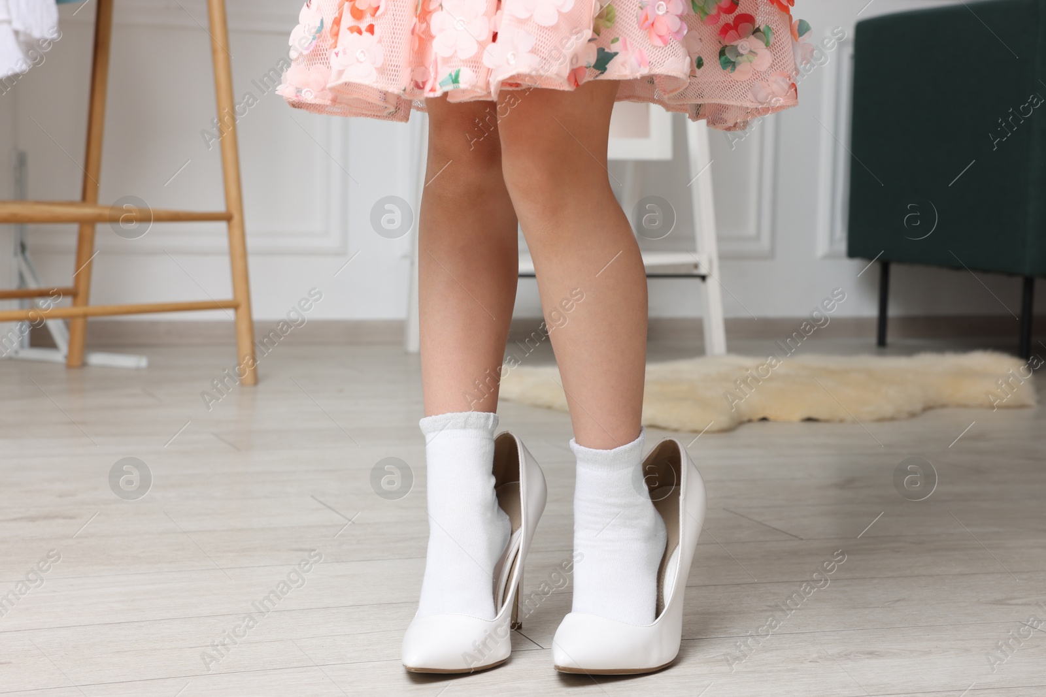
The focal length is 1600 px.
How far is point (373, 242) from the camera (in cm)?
252.0
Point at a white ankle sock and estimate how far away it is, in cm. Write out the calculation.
Pixel: (461, 514)
Opposite edges: (461, 412), (461, 613)
Size in pixels = 613 - 412 = 201 px
Actual size: about 11.9 cm
Distance = focal length * actual size / size in pixels = 1600 * 11.9 / 201 = 94.7 cm
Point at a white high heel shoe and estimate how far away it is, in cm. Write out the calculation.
Pixel: (470, 630)
Opposite edges: (449, 672), (533, 456)
Size in pixels = sqrt((533 - 449)^2 + (672 - 456)^2) = 232 px
Actual size: about 13.5 cm
Distance = focal length * actual size / size in pixels = 1600 * 13.5 / 232 = 93.1 cm
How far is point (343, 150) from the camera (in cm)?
247.0
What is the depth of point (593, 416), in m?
0.930
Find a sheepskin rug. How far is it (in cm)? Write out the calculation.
Pixel: (801, 389)
Opposite edges: (500, 393), (1031, 385)
Size in pixels = sqrt((1031 - 500)^2 + (393 - 385)^2) = 531 px
Actual size: about 64.4 cm
Distance = focal length * actual size / size in pixels = 1600 * 64.4 / 531 = 194.0 cm
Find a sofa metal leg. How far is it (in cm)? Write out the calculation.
Pixel: (883, 301)
Opposite edges: (881, 346), (885, 261)
Size in pixels = sqrt((885 - 881)^2 + (346 - 261)^2) = 85 px
Actual size: about 14.4 cm
Distance = focal length * actual size / size in pixels = 1600 * 14.4 / 85 = 271.1 cm
